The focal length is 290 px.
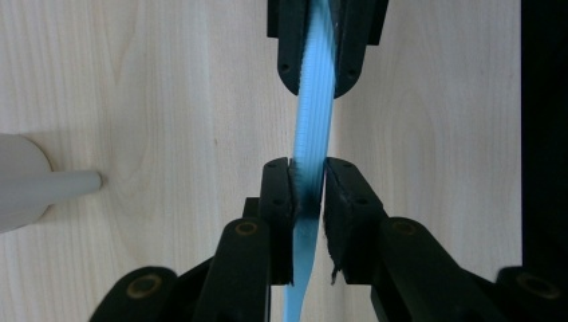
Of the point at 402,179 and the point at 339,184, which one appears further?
the point at 402,179

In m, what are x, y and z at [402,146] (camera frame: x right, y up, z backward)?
(0.074, 0.009, -0.181)

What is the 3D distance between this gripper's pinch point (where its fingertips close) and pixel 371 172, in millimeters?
85

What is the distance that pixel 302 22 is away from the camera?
0.251 ft

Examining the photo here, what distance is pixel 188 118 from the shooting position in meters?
0.198

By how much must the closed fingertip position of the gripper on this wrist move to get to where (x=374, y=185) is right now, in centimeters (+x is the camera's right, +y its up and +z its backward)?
(4.8, -0.8, -7.2)

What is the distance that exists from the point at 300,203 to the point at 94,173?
179mm

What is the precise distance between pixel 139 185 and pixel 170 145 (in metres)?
0.038

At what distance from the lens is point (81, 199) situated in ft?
0.700

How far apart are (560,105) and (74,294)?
38.7 centimetres

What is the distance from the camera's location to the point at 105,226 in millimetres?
212

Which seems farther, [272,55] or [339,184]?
[272,55]

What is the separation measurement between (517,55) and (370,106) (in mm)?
89

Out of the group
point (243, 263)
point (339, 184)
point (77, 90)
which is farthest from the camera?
point (77, 90)

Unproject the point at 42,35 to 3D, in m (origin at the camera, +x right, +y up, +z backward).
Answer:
(-0.175, 0.091, -0.209)

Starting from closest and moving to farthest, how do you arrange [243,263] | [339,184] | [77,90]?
[243,263] < [339,184] < [77,90]

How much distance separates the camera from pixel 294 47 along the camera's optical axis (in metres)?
0.081

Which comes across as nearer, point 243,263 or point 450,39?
point 243,263

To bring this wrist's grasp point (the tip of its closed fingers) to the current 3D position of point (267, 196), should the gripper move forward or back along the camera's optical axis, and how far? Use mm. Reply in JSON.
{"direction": "back", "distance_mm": 36}

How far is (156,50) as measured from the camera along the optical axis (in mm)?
198

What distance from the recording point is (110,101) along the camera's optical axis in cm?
20.5

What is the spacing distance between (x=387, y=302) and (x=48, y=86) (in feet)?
0.848

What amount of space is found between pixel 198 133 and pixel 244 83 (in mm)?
46

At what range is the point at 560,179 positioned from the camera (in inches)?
8.56

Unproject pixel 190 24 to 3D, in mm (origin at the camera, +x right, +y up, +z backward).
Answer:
(-62, 91, -193)

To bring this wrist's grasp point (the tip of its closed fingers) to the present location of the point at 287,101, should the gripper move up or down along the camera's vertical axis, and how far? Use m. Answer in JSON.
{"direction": "up", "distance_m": 0.046}

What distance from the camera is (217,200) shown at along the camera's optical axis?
7.85 inches
